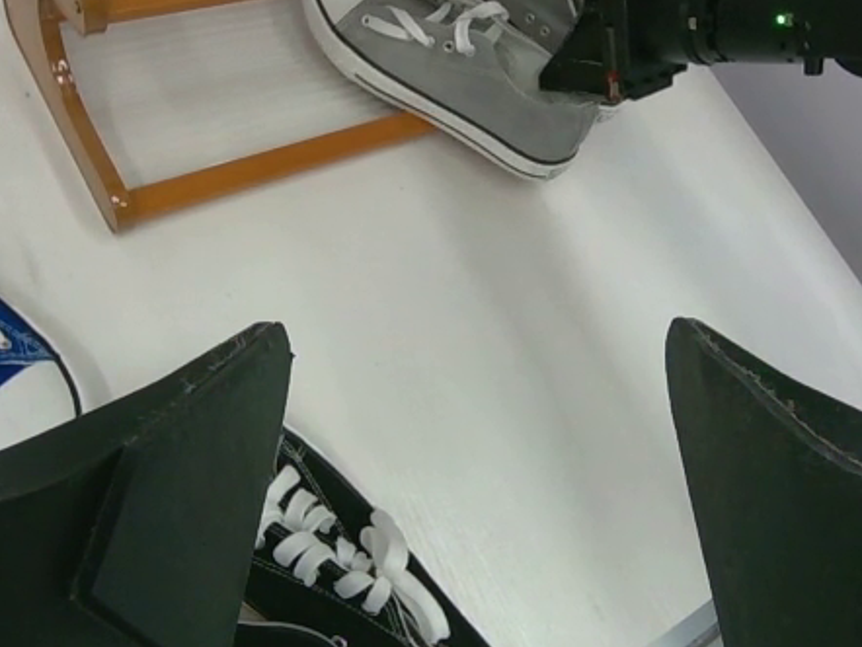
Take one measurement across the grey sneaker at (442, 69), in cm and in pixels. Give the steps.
Real span: about 9.8 cm
Opposite edges: (418, 114), (481, 2)
Span in the image = sqrt((481 - 418)^2 + (114 - 2)^2) = 129 px
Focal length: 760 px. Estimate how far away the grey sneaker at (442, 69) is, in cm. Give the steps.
Depth = focal length * real span / span in the image = 760 * 9.8 / 129 = 57.7 cm
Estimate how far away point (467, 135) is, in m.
0.580
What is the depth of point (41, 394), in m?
0.388
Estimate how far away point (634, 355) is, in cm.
58.7
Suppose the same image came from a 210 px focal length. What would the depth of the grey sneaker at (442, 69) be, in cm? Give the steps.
Depth = focal length * real span / span in the image = 210 * 9.8 / 129 = 16.0 cm
